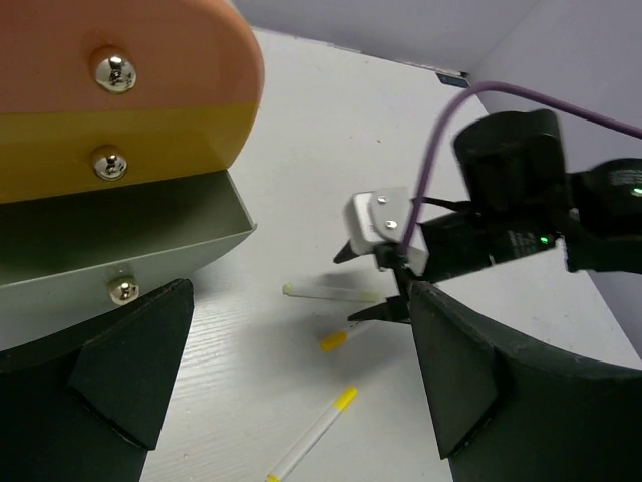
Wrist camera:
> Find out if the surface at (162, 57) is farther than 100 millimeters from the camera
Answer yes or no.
Yes
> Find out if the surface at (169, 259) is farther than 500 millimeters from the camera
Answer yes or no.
No
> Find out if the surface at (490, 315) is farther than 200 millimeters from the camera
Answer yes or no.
Yes
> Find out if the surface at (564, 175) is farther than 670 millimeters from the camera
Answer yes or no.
No
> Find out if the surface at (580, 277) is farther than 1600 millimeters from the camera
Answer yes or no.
No
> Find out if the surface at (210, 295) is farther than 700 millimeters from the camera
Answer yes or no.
No
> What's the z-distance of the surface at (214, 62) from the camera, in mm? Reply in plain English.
Maybe 239 millimeters.
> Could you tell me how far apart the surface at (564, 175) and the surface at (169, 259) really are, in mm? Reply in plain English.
About 296 millimeters.
